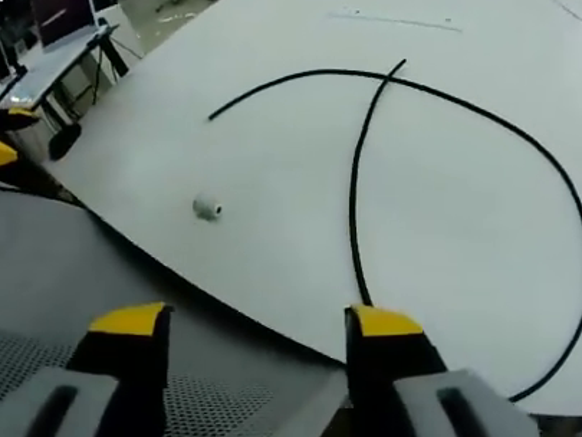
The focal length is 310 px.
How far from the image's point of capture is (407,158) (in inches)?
12.25

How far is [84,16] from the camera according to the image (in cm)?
44.2

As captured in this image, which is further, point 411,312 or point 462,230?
point 462,230

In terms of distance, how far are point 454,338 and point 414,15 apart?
57.5 cm

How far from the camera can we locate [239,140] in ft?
1.26

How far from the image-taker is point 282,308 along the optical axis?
26.1 cm

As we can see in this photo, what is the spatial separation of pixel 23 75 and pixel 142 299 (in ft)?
4.73

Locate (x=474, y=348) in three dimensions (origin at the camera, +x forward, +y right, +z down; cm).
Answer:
(20.2, 15.4, 11.3)

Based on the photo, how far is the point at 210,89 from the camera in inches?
18.43

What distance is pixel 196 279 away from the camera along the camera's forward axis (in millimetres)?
293

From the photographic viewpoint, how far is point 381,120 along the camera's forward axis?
13.71 inches

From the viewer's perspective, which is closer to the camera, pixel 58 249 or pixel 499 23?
pixel 58 249

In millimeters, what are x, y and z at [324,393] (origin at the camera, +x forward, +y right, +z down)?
(180, 25, 119)

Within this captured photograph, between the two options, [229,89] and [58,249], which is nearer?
[58,249]

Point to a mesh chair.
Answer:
(2,273)

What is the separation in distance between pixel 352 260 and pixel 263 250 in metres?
0.09

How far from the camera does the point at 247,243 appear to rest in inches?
11.93

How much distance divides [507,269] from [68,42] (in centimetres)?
94.1
